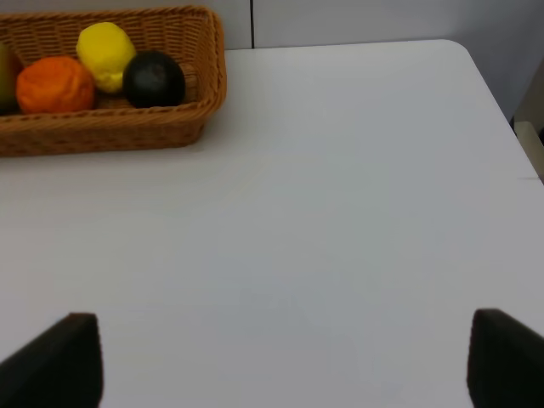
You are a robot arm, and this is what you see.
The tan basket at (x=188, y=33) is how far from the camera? 60.1 centimetres
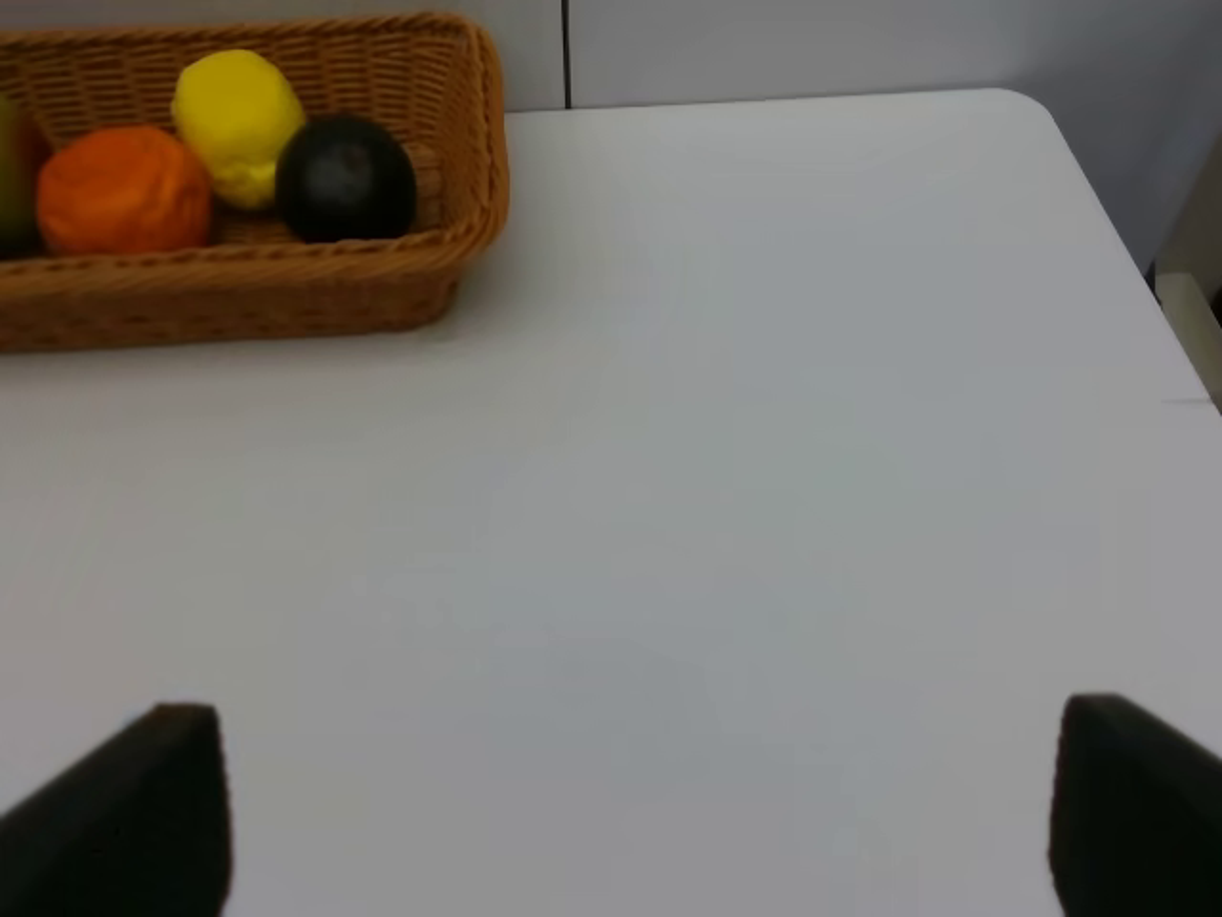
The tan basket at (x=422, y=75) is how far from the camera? 60.1 centimetres
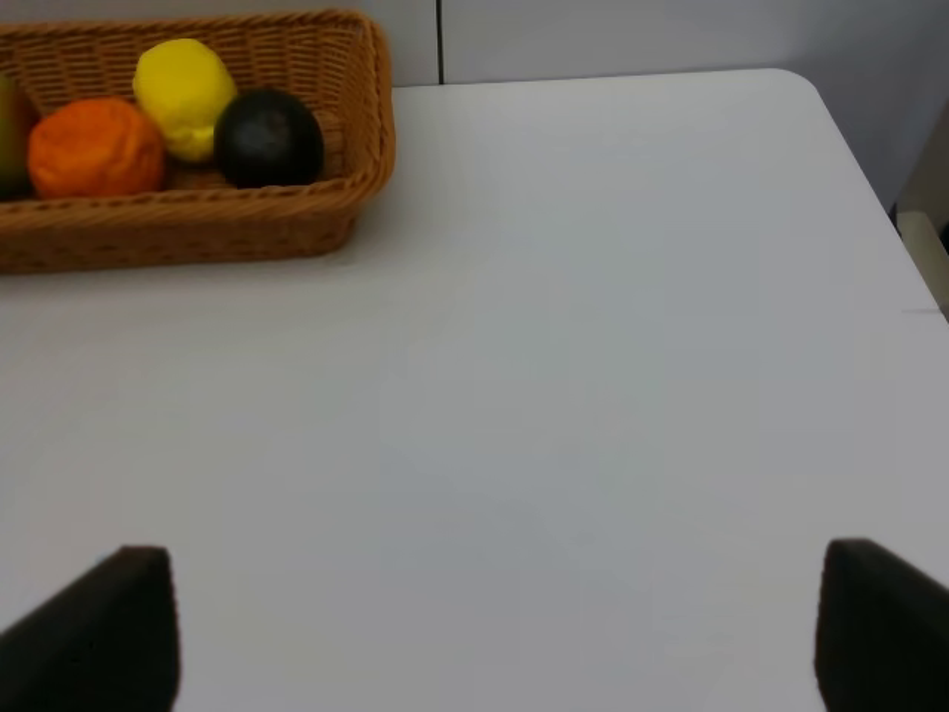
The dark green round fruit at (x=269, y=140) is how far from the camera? 51.1 centimetres
